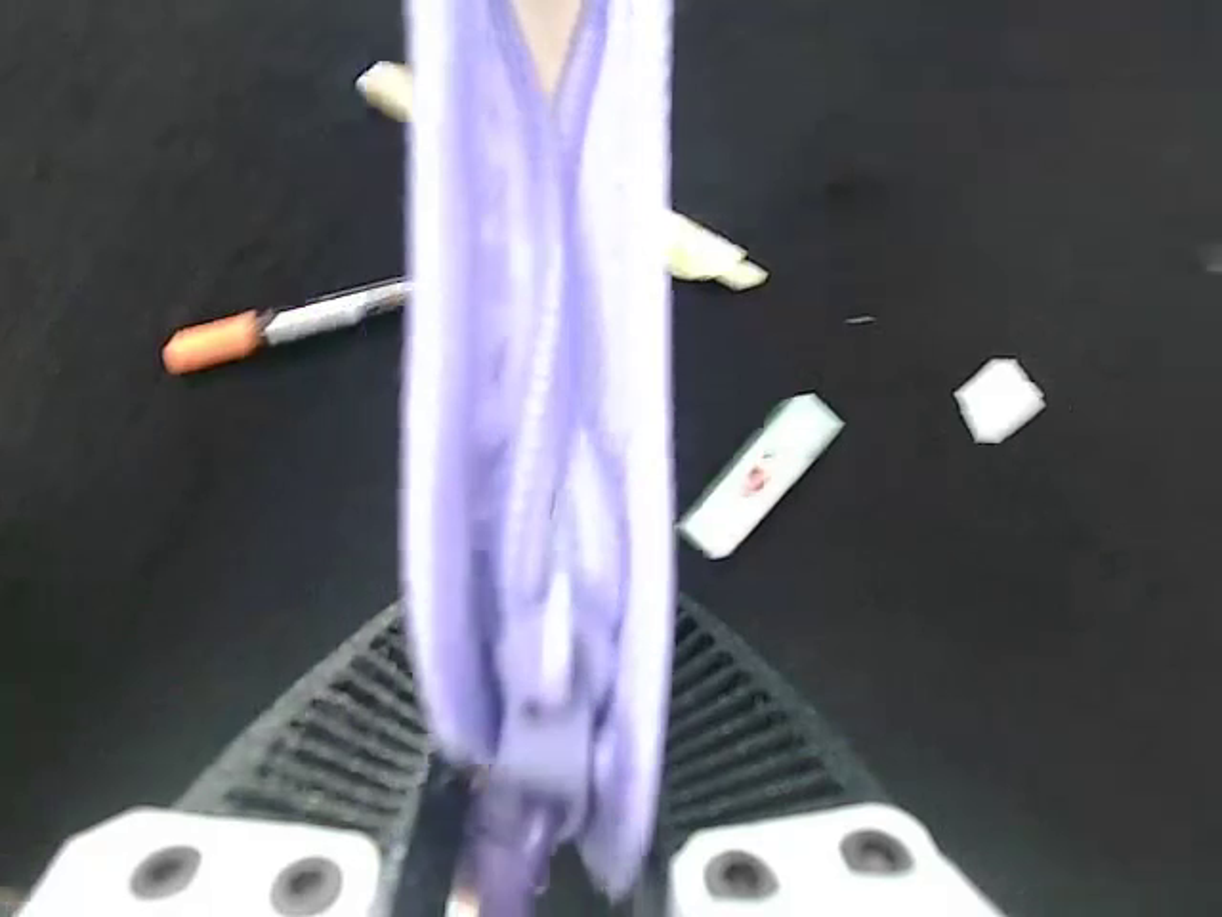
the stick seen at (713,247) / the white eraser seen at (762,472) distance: 80 mm
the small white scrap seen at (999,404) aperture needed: 30 mm
